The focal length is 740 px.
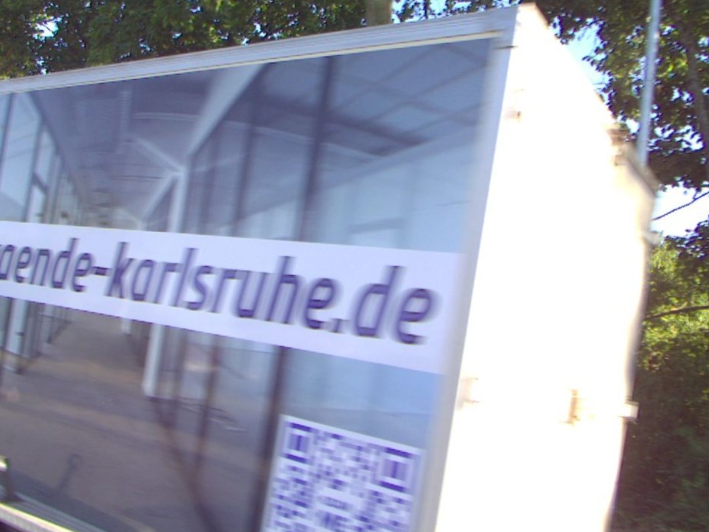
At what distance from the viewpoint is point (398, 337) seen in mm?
2313

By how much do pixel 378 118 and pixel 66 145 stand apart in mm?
1644

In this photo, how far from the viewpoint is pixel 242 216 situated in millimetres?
2706

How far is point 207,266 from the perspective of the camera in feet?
8.84

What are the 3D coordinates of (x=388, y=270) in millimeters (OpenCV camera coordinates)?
(107, 16, 2382)

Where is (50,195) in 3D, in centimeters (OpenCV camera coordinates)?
(-139, -31, 338)

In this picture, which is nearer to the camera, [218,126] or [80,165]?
[218,126]

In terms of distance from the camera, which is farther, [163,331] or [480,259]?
[163,331]

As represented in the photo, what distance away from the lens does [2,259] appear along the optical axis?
3.51 meters

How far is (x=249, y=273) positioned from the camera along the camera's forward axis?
2.62m

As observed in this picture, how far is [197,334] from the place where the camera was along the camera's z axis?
2742 millimetres

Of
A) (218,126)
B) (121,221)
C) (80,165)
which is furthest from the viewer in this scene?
(80,165)

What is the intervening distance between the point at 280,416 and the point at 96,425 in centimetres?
97

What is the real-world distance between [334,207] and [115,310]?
1106 millimetres

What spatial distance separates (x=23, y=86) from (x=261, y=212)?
173cm

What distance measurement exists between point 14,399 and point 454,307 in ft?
7.20

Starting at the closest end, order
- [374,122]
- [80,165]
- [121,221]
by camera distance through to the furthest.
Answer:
[374,122] < [121,221] < [80,165]

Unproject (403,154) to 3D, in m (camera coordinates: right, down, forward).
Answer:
(0.15, -0.33, 2.40)

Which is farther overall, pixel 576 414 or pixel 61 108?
pixel 61 108

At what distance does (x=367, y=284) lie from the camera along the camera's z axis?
7.92ft

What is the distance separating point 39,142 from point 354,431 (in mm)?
2179

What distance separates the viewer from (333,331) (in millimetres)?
2400

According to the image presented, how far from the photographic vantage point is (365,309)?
94.0 inches
